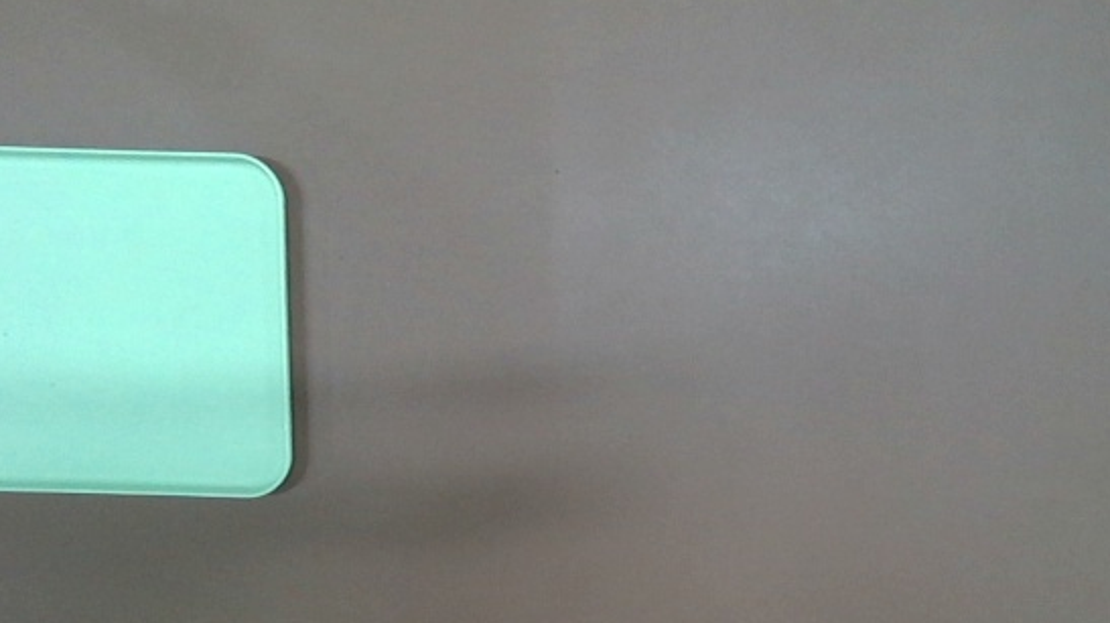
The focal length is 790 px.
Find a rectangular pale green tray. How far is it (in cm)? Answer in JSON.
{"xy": [134, 266], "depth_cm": 60.2}
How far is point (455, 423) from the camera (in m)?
0.621
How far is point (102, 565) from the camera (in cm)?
63.9
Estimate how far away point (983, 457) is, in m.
0.622
